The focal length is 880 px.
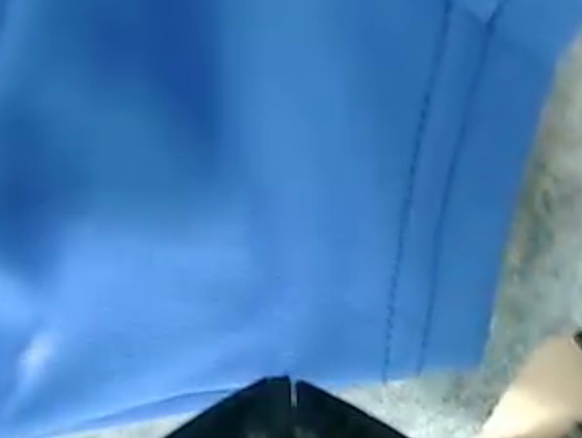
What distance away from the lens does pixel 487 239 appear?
163 millimetres

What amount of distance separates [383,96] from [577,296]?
71mm

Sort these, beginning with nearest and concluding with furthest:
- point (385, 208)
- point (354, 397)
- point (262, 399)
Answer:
point (262, 399)
point (385, 208)
point (354, 397)

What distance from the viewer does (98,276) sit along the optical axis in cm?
14.0

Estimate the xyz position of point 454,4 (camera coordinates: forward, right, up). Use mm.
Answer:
(135, 25, 33)

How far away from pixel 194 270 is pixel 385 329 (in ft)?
0.14

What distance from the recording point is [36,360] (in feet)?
0.48

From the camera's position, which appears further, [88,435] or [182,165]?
[88,435]

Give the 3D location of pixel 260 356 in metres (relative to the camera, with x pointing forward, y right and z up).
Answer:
(0.159, -0.005, -0.025)

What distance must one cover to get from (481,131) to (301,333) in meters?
0.05

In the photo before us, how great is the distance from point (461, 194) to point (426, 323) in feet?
0.10

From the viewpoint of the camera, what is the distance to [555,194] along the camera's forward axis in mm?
164

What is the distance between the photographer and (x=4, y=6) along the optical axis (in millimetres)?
116

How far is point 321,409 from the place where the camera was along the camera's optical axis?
0.408 feet

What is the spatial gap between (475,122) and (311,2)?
0.04 metres

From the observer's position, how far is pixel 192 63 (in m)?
0.13

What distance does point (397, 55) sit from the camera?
0.14 metres

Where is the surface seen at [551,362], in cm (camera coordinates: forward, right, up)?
(19.6, 5.9, -3.3)

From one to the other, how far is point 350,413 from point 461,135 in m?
0.05

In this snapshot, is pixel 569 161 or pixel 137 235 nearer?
pixel 137 235

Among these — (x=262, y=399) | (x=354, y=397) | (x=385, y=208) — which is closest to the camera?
(x=262, y=399)

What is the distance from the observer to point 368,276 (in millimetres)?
159

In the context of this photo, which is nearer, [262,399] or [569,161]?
[262,399]
